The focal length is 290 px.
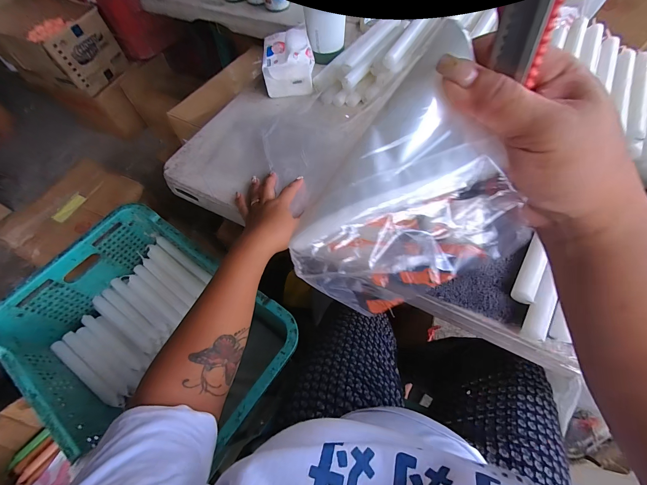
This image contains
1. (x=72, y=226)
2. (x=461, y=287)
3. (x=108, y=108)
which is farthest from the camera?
(x=108, y=108)

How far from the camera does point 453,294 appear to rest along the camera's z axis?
0.353m

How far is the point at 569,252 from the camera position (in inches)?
6.49

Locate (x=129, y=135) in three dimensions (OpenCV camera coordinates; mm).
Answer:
(-1115, -613, 1638)

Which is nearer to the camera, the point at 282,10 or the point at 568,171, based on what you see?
the point at 568,171

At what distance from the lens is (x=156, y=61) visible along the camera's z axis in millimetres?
1509

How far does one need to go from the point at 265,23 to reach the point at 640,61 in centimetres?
83.2

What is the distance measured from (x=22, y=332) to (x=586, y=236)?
34.77 inches

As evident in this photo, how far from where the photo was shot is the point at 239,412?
43.0 cm

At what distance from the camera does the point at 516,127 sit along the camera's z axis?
13.7cm

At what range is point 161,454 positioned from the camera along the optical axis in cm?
22.6

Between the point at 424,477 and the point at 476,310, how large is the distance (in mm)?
206

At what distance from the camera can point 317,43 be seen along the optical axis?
596mm

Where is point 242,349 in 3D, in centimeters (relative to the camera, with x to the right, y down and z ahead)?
(-9.8, 12.9, 34.5)

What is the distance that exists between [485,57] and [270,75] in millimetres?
486

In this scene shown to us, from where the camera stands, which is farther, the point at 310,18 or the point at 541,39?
the point at 310,18

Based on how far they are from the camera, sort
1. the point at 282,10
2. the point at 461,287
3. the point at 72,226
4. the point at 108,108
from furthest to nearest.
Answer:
the point at 108,108 → the point at 72,226 → the point at 282,10 → the point at 461,287

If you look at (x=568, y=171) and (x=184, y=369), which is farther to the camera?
(x=184, y=369)

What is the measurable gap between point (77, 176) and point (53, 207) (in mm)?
141

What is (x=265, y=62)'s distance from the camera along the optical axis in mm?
539

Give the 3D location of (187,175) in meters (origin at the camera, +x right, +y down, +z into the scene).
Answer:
(-0.234, -0.115, 0.493)

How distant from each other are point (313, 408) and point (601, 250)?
0.394m

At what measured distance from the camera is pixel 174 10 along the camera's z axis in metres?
0.851
